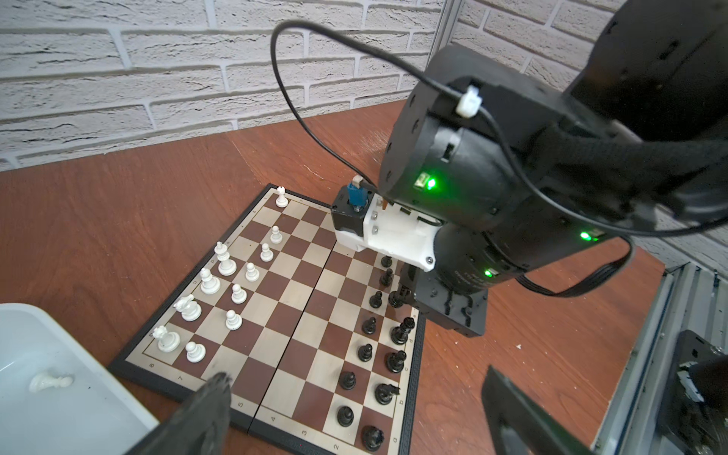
Best lateral move for the gripper to clear the black pawn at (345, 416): right.
To come in line with the gripper, the board at (284, 357) has to travel across the image to the right.
